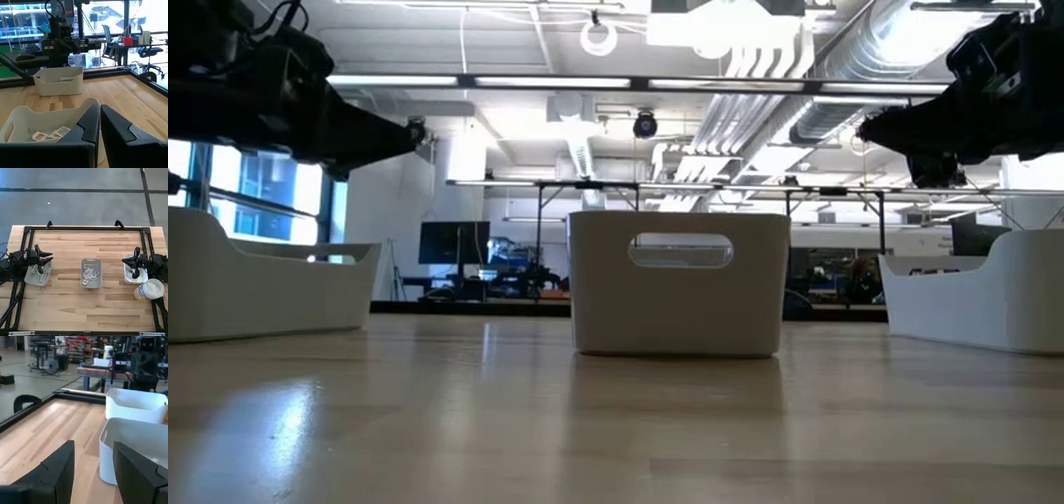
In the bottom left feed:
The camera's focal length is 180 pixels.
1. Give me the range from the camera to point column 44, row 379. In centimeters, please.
Approximately 510.0 cm
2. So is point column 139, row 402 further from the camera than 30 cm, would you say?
Yes
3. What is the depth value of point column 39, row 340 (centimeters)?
Approximately 535.4 cm
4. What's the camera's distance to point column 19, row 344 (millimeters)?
Approximately 5512 mm
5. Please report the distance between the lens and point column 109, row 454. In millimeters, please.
Approximately 307 mm
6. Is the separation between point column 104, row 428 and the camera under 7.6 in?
No
